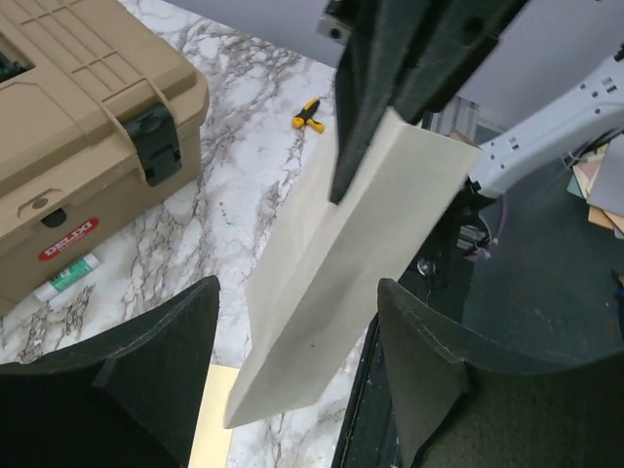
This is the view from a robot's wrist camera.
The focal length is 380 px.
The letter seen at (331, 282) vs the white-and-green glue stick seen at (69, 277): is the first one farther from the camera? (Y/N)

N

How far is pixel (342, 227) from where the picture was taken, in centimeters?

15.9 cm

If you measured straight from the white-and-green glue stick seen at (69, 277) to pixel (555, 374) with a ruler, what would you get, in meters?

0.573 m

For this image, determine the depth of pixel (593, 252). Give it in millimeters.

688 mm

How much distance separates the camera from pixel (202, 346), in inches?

4.9 in

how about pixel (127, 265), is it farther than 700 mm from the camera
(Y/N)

N

